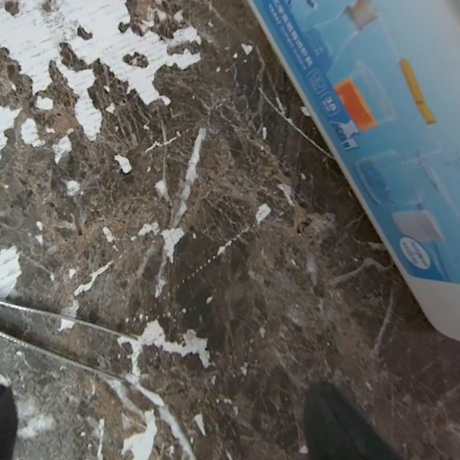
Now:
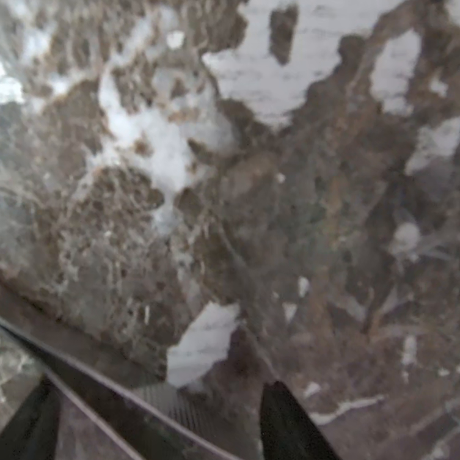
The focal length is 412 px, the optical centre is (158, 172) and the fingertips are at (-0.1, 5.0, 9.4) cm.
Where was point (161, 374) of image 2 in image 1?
out of view
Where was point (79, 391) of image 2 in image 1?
out of view
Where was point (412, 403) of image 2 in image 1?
[128, 259]
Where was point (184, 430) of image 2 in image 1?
[20, 308]
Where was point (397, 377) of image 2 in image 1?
[111, 249]
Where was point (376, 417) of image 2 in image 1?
[114, 274]
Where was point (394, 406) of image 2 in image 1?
[120, 265]
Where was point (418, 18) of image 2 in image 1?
[28, 114]
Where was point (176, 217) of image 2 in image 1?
out of view
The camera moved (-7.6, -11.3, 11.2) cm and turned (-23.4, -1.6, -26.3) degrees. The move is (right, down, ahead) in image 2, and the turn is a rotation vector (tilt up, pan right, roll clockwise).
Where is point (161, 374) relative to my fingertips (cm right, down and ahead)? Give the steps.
Same point in image 1: out of view, so can't triangulate
Depth ≈ 9.8 cm
Right of the camera ≈ 0.1 cm
Down from the camera ≈ 4.5 cm
Offset = (right, down, depth) − fingertips = (0.1, 4.5, 9.8) − (-0.1, 5.0, 9.4) = (0.2, -0.5, 0.4) cm
Would closing now pinch that exact spot? maybe
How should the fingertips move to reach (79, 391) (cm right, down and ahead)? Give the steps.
Same point in image 1: out of view, so can't triangulate
Depth ≈ 8.7 cm
Right of the camera ≈ -1.7 cm
Down from the camera ≈ 4.3 cm
Offset = (right, down, depth) − fingertips = (-1.7, 4.3, 8.7) − (-0.1, 5.0, 9.4) = (-1.6, -0.7, -0.7) cm
Would closing now pinch that exact spot? yes
